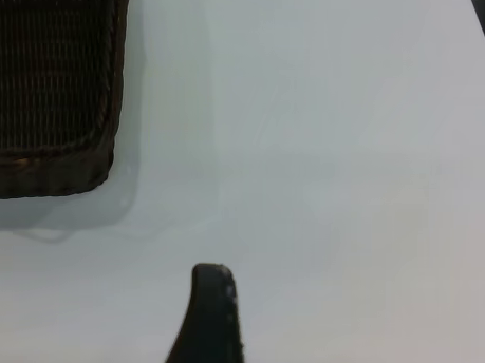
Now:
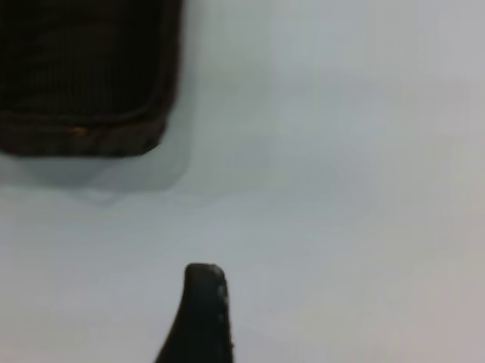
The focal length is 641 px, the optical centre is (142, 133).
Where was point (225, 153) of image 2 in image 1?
[173, 186]
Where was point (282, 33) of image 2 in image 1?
[223, 71]
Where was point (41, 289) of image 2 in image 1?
out of view
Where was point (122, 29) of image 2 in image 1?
[69, 75]
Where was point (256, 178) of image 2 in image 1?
[204, 209]
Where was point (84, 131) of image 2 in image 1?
[29, 166]
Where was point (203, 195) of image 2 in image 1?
[153, 228]
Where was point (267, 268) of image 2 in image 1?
hidden
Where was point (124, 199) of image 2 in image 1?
[75, 237]
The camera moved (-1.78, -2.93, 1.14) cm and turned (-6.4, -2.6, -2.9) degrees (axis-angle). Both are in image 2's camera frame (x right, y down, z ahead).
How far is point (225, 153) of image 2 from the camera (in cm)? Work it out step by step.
Same point in image 1: (173, 186)
Lens distortion: small
Without the rotation = (173, 186) rotated by (6.4, 2.6, 2.9) degrees = (201, 117)
Disparity in y = 117 - 153 = -36 px
Pixels from centre = 117 - 133 = -16 px
Depth = (focal length * move down - pixels from centre * move ahead) / disparity = (641 * (-2.93) - (-16) * 1.14) / (-36) = (-1878.13 - (-18.24)) / (-36) = -1859.89 / (-36) = 51.7 cm
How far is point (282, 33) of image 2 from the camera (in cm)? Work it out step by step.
Same point in image 1: (223, 71)
Lens distortion: small
Without the rotation = (223, 71) rotated by (6.4, 2.6, 2.9) degrees = (259, 2)
Disparity in y = 2 - 33 = -31 px
Pixels from centre = 2 - 133 = -131 px
Depth = (focal length * move down - pixels from centre * move ahead) / disparity = (641 * (-2.93) - (-131) * 1.14) / (-31) = (-1878.13 - (-149.34)) / (-31) = -1728.79 / (-31) = 55.8 cm
